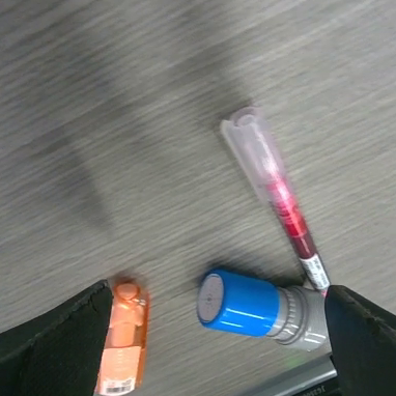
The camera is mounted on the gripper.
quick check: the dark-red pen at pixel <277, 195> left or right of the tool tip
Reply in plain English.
Right, that's it.
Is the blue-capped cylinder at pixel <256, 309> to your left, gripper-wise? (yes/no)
no
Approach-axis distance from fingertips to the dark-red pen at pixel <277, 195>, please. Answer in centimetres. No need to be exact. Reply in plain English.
Around 4 centimetres forward.
